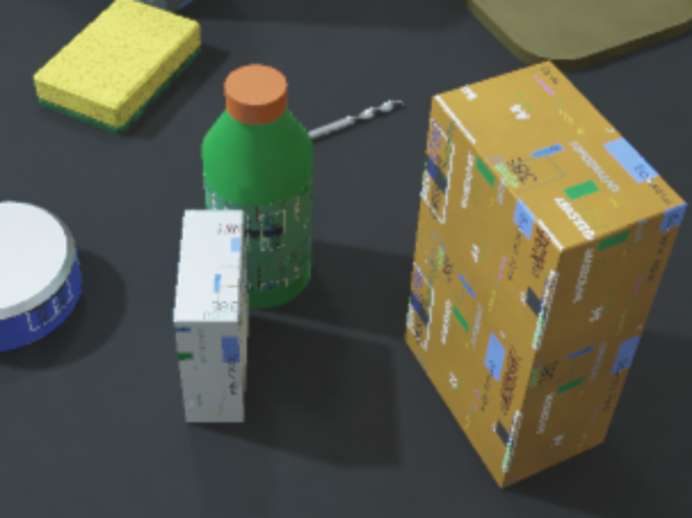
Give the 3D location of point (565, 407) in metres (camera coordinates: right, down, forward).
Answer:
(0.103, 0.069, 0.534)

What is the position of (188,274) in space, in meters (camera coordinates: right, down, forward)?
(-0.075, 0.007, 0.540)

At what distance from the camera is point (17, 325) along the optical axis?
1.952 ft

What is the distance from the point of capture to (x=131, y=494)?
560mm

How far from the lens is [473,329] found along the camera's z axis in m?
0.533

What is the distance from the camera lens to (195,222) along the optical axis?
562 mm

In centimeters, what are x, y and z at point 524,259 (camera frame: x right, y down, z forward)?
(7.3, 0.0, 46.2)

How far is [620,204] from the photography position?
45.0 centimetres

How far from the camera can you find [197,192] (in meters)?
0.694

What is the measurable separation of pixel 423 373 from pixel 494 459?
0.069 meters

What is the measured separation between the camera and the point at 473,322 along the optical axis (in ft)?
1.740

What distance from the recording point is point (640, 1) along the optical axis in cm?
83.4

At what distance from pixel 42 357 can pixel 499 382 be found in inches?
9.75

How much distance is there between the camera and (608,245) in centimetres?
44.6
